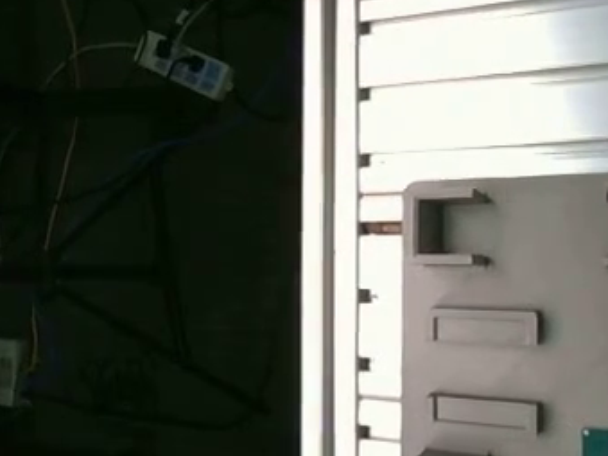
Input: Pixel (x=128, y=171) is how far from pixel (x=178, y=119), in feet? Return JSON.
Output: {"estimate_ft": 0.5}
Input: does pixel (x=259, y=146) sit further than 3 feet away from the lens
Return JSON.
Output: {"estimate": true}
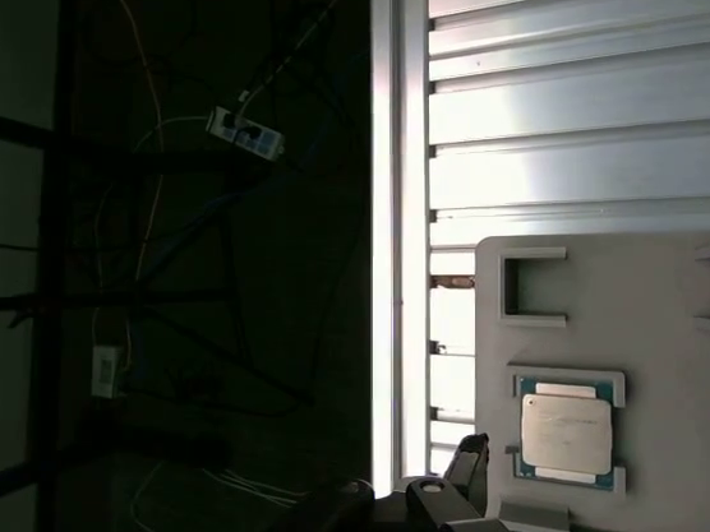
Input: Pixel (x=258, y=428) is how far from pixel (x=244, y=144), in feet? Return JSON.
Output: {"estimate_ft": 2.5}
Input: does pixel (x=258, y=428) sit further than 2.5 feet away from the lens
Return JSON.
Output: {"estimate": true}
